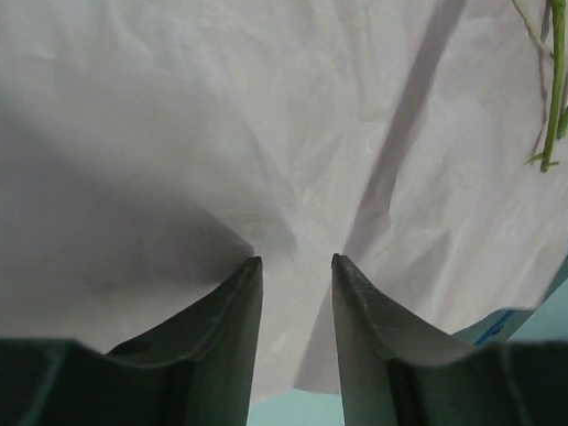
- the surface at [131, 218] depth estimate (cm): 11.5
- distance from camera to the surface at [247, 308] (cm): 13.1
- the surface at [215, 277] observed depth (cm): 14.4
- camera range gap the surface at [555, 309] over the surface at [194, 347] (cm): 39.2
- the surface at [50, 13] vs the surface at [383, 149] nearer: surface at [50, 13]
